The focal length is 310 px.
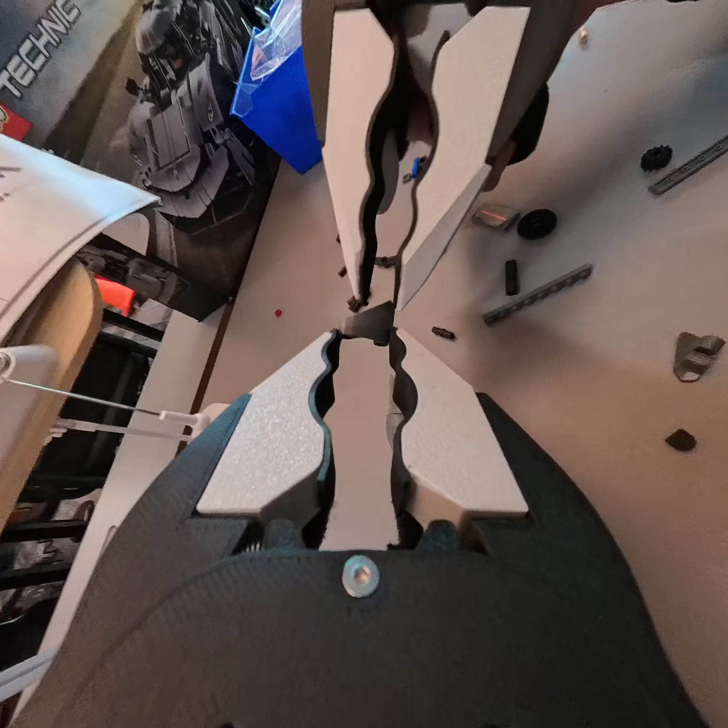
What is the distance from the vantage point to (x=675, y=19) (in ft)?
0.681

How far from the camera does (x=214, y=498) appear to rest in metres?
0.065

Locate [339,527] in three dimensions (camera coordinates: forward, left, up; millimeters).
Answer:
(215, 17, -115)

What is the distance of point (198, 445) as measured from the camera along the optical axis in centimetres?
7.7

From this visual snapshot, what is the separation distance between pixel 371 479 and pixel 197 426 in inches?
4.62

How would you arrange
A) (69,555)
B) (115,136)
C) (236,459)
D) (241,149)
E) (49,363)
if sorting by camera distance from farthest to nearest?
(69,555) → (241,149) → (115,136) → (49,363) → (236,459)

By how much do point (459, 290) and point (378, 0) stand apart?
0.156 metres

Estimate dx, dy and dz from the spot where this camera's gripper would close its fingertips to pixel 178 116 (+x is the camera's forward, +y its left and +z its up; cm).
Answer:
(20.2, 21.5, 27.2)

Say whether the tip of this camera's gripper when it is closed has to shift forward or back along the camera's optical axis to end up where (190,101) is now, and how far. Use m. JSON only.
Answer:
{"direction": "forward", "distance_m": 0.213}

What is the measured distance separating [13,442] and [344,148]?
20.5 cm

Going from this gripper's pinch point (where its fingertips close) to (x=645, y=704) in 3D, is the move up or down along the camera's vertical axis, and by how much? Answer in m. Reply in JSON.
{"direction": "down", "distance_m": 0.058}

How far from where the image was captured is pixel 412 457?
0.241 ft

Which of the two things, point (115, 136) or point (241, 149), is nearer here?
point (115, 136)

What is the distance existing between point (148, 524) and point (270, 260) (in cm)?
37.8

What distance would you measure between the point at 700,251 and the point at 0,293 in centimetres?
35.7

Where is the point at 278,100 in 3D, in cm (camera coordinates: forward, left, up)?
(33.8, 9.5, 29.2)

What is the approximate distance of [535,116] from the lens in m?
0.122

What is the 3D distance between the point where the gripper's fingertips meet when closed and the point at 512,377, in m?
0.100

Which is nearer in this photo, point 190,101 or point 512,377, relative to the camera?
point 512,377

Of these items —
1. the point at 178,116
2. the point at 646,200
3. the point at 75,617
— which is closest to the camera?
the point at 75,617

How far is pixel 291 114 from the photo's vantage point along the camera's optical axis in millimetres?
352

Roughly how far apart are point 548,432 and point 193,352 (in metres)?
0.426

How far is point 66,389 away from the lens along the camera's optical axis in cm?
16.7

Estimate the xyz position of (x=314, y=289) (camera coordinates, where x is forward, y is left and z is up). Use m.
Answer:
(0.323, 0.053, 0.078)

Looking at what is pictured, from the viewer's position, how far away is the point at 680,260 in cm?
16.1

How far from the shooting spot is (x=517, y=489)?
66 millimetres

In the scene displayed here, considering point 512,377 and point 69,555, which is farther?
point 69,555
